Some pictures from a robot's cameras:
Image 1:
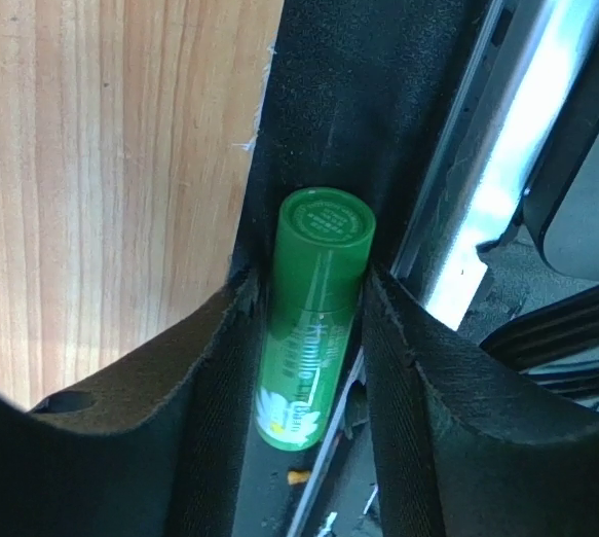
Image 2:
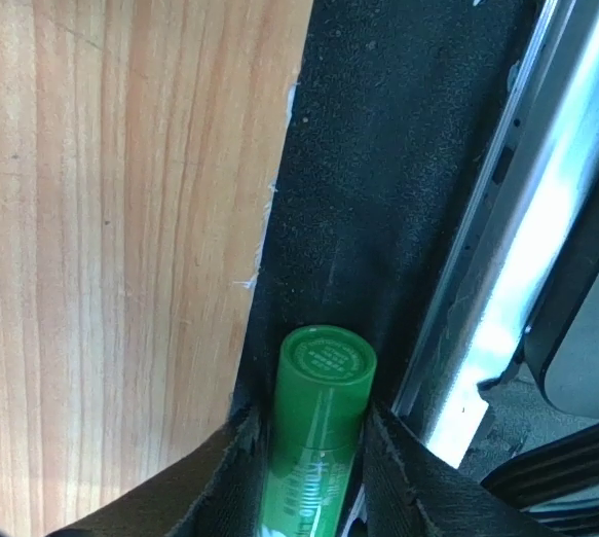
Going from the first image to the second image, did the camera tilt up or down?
up
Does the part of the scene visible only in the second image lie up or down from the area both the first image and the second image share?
up
